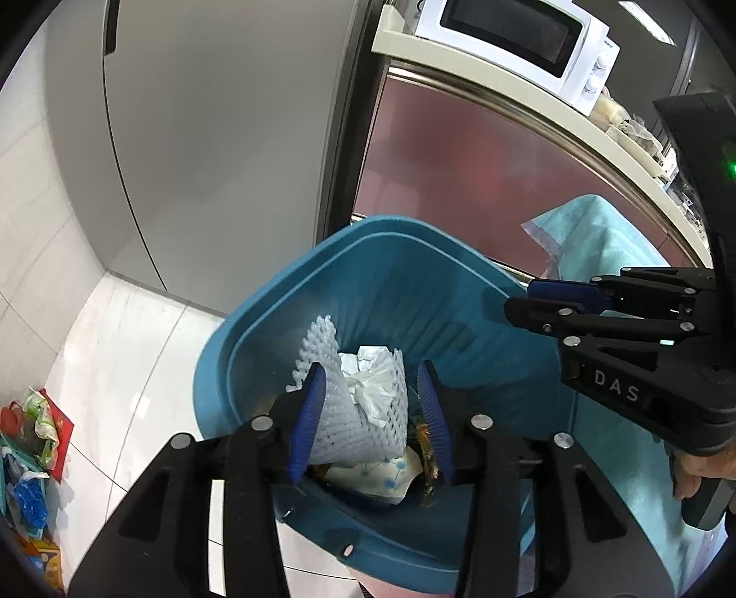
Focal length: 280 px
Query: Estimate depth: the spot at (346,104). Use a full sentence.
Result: From the lens, the spot at (346,104) is about 0.374 m away.
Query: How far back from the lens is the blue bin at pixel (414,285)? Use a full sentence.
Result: By my estimate, the blue bin at pixel (414,285) is 0.229 m from the camera.
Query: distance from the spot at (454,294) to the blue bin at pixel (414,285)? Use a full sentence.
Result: The actual distance between the spot at (454,294) and the blue bin at pixel (414,285) is close to 0.034 m.
